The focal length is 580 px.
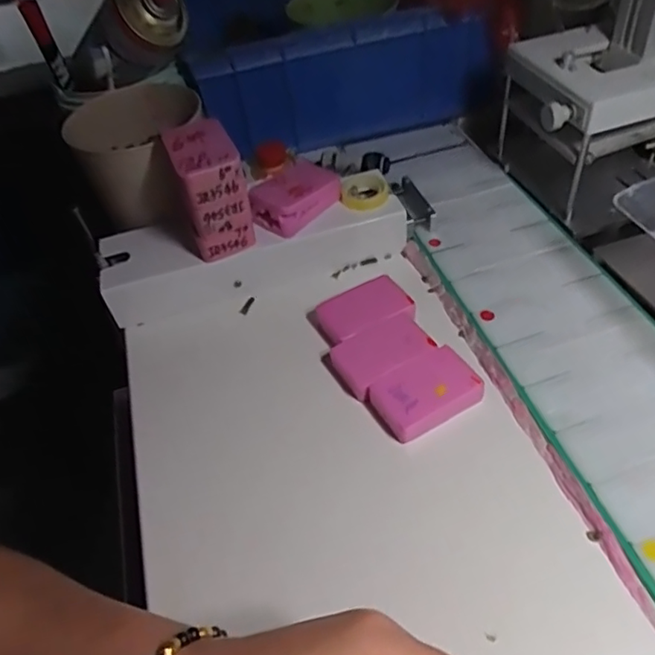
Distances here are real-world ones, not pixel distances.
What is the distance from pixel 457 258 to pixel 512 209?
82 millimetres

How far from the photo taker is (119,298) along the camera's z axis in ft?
1.52

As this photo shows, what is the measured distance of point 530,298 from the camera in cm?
44.8

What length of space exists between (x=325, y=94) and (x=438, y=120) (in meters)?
0.13

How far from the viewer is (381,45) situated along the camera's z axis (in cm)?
56.9

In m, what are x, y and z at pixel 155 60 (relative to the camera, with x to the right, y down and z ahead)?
(-0.157, -0.242, 0.523)

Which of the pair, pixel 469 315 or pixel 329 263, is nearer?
pixel 469 315

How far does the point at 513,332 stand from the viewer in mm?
425

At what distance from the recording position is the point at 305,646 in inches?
8.27

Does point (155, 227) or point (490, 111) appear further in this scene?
point (490, 111)

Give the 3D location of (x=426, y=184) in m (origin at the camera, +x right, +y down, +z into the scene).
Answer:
(0.100, -0.145, 0.581)

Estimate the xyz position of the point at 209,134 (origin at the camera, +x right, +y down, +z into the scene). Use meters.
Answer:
(-0.087, -0.143, 0.427)

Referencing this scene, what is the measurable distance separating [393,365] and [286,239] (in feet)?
0.47

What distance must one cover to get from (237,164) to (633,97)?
0.30 meters

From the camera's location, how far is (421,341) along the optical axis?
417 millimetres

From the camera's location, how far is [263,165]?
0.55 m

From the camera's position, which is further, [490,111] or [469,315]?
[490,111]

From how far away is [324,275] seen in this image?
495mm

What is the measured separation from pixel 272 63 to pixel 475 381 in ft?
1.22

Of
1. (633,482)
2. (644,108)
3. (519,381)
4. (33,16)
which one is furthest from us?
(33,16)

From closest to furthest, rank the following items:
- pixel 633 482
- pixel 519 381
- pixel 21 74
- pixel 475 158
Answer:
pixel 633 482
pixel 519 381
pixel 475 158
pixel 21 74

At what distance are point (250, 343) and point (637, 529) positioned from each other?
1.071 feet

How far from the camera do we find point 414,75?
2.004 ft
